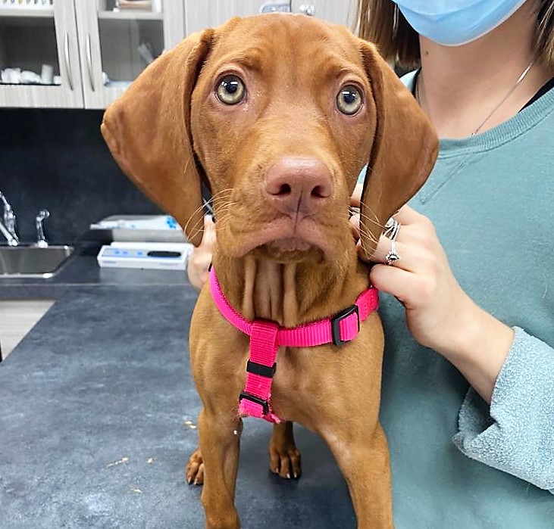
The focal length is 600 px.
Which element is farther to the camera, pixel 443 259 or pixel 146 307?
pixel 146 307

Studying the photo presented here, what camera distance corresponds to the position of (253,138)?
68 centimetres

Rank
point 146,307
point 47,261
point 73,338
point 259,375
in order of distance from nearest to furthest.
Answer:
point 259,375 < point 73,338 < point 146,307 < point 47,261

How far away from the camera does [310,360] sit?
2.70 feet

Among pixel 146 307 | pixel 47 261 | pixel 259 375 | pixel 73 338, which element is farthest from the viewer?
pixel 47 261

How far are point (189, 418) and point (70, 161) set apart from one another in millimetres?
1919

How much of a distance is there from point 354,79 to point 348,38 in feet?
0.30

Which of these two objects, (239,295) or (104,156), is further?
(104,156)

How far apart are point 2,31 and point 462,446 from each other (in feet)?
7.76

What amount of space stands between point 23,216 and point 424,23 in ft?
7.76

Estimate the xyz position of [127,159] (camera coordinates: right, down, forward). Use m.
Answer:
(-0.19, -0.13, 0.75)

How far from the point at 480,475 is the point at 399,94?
0.56 meters

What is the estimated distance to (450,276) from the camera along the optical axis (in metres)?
0.80

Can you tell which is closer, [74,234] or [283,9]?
[283,9]

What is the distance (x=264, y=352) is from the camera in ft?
2.65

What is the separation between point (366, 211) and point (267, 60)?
233 millimetres

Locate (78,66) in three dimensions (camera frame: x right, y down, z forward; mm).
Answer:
(-747, -747, 2240)

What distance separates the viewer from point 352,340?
0.83 meters

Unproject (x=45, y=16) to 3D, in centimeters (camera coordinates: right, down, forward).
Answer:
(-87, -94, 224)

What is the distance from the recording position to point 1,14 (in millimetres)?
2338

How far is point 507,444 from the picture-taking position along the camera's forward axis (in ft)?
2.53

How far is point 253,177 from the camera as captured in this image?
0.63m

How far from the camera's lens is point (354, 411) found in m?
0.82
